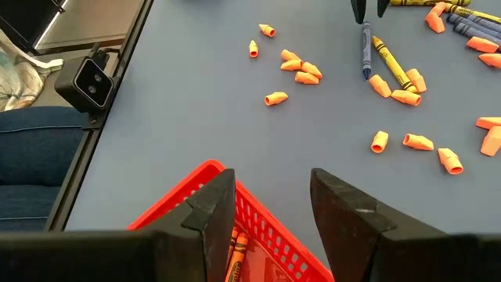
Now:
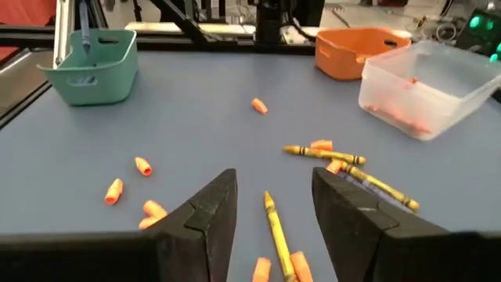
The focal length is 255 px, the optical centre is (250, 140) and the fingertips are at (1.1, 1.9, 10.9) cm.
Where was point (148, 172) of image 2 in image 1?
[272, 33]
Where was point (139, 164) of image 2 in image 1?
[264, 28]
